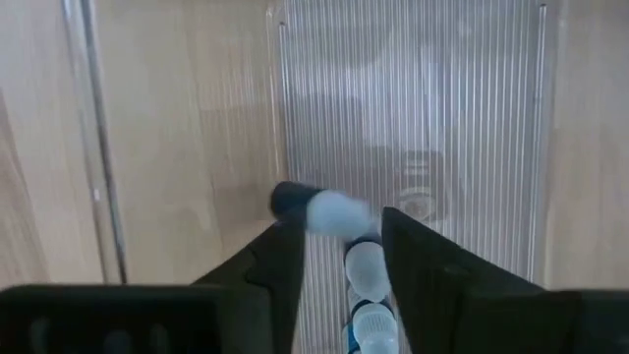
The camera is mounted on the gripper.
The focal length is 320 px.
### Ignoring left-right and up-down, how far ahead of the fingers along the approach axis is the white-capped food coloring bottle seen at (324, 210)?
22 mm.

### Tell me the sideways distance I'd have to cover to line up with the white-capped food coloring bottle seen at (324, 210).
6 mm to the left.

